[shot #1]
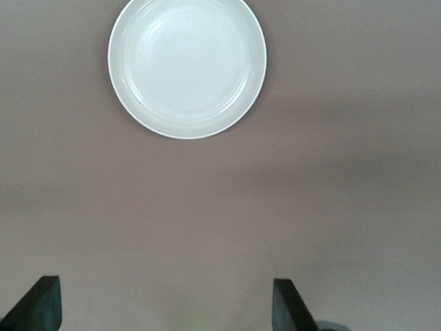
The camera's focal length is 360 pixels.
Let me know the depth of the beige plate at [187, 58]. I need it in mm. 465
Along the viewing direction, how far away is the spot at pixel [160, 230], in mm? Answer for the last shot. 555
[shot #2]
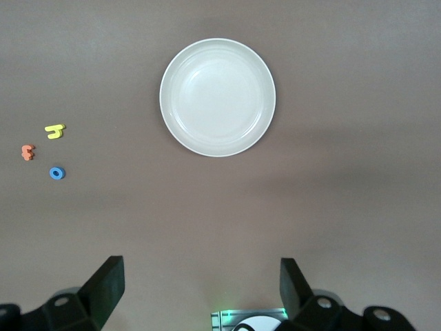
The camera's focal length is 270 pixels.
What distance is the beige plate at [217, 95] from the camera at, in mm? 473
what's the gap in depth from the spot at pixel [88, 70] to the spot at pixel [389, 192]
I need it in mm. 73
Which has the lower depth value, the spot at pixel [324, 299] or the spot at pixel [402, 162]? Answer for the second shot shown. spot at pixel [324, 299]
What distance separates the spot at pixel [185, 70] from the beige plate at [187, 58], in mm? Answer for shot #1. 16
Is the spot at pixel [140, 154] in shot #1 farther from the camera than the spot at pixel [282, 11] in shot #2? yes
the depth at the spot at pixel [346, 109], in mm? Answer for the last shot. 484
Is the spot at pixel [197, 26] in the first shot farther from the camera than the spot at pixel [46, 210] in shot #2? no
